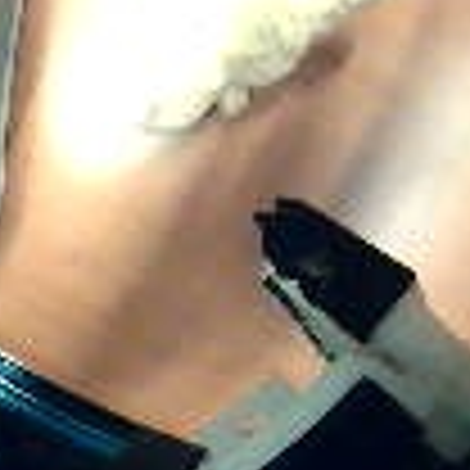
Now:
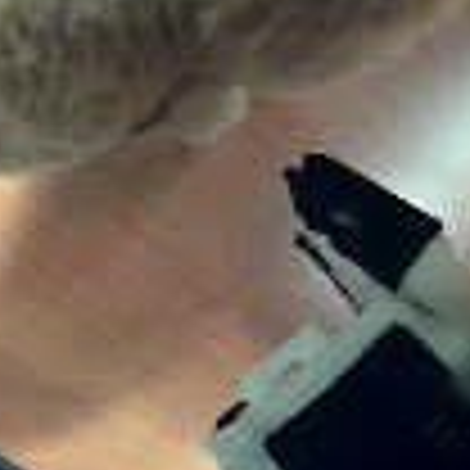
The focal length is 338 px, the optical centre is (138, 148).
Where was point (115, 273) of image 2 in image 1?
[198, 200]
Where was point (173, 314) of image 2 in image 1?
[233, 219]
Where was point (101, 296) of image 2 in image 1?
[192, 217]
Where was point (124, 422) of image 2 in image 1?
[212, 320]
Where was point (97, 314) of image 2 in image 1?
[190, 230]
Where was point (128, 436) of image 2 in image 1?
[216, 334]
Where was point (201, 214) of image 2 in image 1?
[238, 157]
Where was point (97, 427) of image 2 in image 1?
[193, 332]
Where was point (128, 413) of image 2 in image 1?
[214, 309]
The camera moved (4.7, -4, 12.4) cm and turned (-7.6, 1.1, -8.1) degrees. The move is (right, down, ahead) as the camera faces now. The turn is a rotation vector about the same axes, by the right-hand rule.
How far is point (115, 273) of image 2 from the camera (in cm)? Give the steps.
Match in image 1: (198, 200)
Lens distortion: small
With the camera's turn undone = (198, 200) rotated by (7.6, -1.1, 8.1) degrees = (186, 162)
Disparity in y = 162 - 273 = -111 px
Pixels from centre = 162 - 148 = 14 px
Depth = (focal length * move down - pixels from centre * move ahead) / disparity = (338 * (-4) - 14 * 12.4) / (-111) = (-1352 - 173.6) / (-111) = -1525.6 / (-111) = 13.7 cm
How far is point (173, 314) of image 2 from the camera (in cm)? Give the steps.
Match in image 1: (233, 219)
Lens distortion: too large to triangulate
Depth ~ 13.4 cm
